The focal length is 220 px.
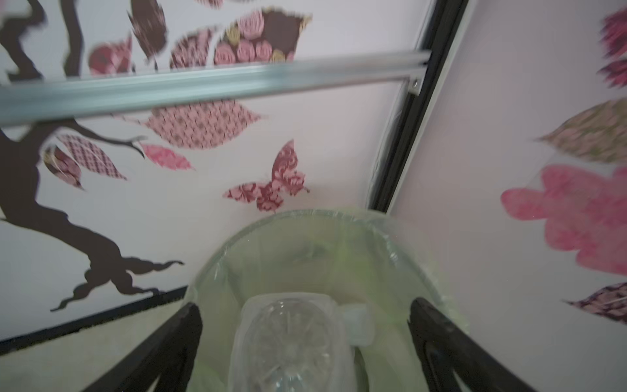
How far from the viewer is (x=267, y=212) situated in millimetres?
511

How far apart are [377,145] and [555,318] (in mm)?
359

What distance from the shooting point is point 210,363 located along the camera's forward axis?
0.713ft

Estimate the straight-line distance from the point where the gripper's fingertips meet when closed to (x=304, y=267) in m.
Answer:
0.262

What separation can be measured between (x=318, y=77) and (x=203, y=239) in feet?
1.289

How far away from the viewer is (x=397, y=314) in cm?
27.3

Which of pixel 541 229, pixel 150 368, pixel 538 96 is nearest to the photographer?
pixel 150 368

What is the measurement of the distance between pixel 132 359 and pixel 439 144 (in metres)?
0.462

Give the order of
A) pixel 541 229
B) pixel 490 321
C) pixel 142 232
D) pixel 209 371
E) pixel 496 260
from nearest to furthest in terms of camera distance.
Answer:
pixel 209 371
pixel 541 229
pixel 496 260
pixel 490 321
pixel 142 232

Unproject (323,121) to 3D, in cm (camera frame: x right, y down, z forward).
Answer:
(3.6, -11.2, 40.7)

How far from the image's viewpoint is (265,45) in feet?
0.970

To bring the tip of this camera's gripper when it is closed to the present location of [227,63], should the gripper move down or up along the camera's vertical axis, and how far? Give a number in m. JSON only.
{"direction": "up", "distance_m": 0.204}

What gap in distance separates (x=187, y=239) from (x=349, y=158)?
388 mm

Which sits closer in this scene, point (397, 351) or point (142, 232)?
point (397, 351)

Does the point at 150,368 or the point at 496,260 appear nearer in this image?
the point at 150,368

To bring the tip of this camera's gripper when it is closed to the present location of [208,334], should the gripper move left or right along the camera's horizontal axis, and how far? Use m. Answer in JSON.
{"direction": "left", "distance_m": 0.099}

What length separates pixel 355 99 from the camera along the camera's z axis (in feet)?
1.308

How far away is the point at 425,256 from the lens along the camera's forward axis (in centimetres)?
24.9

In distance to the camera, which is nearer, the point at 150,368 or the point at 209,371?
the point at 150,368

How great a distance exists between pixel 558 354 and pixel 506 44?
0.380 m

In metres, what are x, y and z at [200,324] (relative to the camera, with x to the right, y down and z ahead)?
(-0.045, 0.057, 0.096)

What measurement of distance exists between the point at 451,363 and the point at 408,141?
42.9 cm

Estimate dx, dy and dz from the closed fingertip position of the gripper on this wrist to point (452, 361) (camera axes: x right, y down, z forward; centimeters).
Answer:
(4.8, 0.1, -2.5)

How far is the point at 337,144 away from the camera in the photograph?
0.452 meters

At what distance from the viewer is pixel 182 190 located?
40.0 cm

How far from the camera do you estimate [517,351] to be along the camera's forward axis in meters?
0.334

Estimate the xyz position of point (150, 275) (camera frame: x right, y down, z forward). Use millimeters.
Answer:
(-343, 187, 488)
